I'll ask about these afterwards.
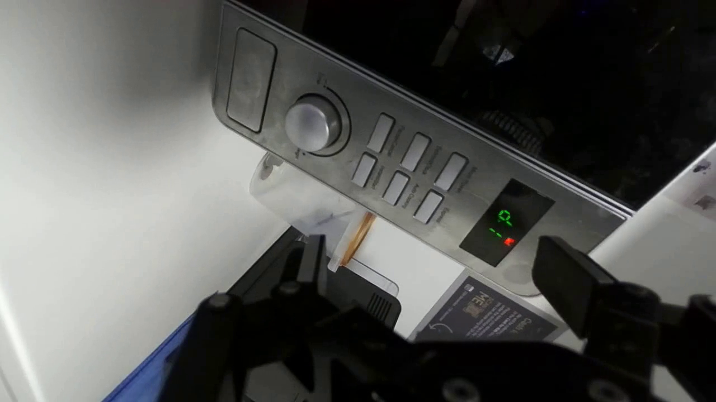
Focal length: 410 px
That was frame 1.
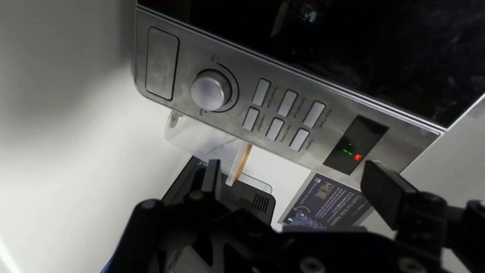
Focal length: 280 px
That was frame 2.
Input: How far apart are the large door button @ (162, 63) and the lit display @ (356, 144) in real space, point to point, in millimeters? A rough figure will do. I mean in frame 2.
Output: Taking depth into account, the large door button @ (162, 63) and the lit display @ (356, 144) are 167 mm apart.
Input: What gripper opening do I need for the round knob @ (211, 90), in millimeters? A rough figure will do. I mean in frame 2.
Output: The real width of the round knob @ (211, 90) is roughly 30 mm.
